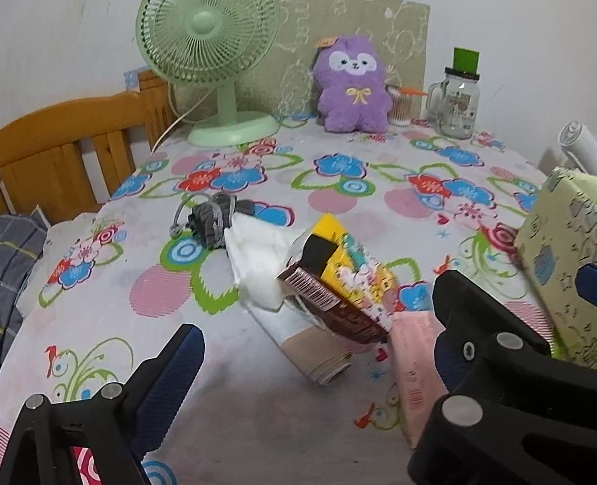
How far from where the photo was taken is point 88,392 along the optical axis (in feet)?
0.504

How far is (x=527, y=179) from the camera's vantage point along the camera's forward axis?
0.395 meters

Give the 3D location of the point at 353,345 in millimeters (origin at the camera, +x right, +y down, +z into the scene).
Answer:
(35, 67, 189)

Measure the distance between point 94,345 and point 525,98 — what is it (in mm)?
975

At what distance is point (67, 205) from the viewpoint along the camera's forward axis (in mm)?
700

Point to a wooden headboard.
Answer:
(55, 154)

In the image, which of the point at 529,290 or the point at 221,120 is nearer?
the point at 529,290

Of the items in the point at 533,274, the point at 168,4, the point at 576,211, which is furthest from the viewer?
the point at 168,4

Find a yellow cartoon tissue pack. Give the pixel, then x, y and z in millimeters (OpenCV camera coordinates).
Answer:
[344,288], at (26, 26, 171)

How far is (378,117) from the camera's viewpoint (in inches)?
20.26

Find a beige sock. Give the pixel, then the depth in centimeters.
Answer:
[309,346], 17.3 centimeters

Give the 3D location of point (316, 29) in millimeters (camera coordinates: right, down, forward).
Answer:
(31, -444, 528)

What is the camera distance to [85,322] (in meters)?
0.202

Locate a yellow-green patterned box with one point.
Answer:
(579, 263)

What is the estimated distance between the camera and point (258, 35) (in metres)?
0.373

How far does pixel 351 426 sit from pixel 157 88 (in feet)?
2.188

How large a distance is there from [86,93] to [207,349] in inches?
28.75

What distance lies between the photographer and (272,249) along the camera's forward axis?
0.627 feet

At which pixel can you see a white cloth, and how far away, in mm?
(257, 261), 183 mm

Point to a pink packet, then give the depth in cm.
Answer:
(417, 358), 16.6 cm

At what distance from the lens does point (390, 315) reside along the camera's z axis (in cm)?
18.3

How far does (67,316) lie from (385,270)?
263mm

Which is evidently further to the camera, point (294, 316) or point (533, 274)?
point (533, 274)
